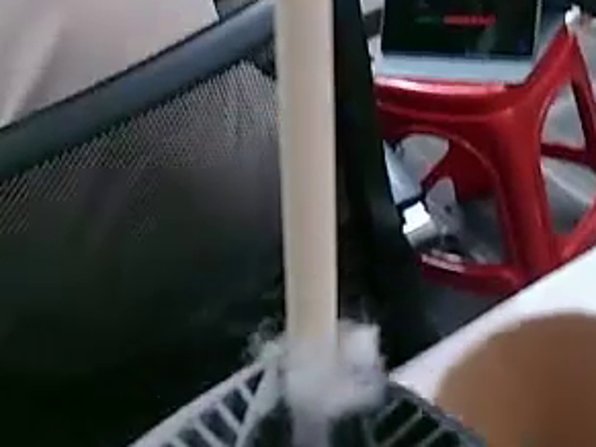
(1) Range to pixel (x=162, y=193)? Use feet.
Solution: 2.1 feet
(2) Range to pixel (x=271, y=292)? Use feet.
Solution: 2.5 feet
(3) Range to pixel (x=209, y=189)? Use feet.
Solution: 2.2 feet
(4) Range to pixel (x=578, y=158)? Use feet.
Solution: 4.8 feet
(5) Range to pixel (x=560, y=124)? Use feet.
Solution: 5.1 feet
